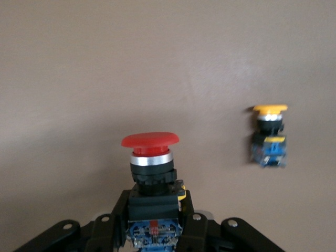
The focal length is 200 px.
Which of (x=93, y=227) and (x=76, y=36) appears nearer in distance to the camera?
(x=93, y=227)

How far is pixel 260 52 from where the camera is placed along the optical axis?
266 mm

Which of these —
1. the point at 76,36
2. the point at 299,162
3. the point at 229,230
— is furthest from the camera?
the point at 299,162

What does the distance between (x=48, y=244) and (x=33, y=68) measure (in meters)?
0.25

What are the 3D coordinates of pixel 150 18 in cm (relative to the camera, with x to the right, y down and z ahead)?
(-2.4, -14.0, 26.0)

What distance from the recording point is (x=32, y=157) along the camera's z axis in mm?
277

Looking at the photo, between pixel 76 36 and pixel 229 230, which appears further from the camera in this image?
pixel 76 36

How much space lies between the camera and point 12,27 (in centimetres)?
25.9

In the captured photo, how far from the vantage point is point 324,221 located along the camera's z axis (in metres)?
0.29

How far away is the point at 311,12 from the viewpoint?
262 millimetres

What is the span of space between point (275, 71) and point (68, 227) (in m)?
0.28

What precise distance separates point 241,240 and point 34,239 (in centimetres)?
10.0

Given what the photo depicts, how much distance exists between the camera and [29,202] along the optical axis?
11.17 inches

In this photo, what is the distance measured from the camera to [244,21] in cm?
26.2

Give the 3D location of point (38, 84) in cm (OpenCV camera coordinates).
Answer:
(-17.3, -5.7, 26.7)

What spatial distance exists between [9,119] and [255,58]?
1.113 ft

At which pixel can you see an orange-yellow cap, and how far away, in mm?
[270,109], 247 mm

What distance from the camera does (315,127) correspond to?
278mm
